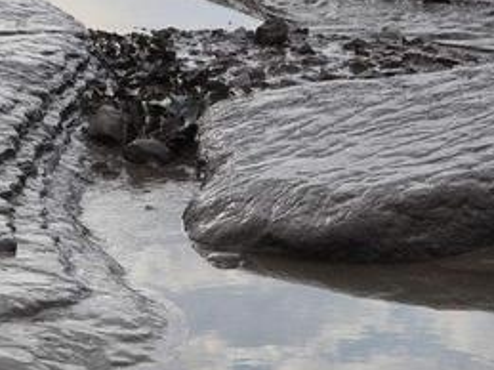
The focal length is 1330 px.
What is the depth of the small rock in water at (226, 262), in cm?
371.9
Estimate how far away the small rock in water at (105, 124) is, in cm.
494.1
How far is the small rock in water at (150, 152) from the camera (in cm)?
475.0
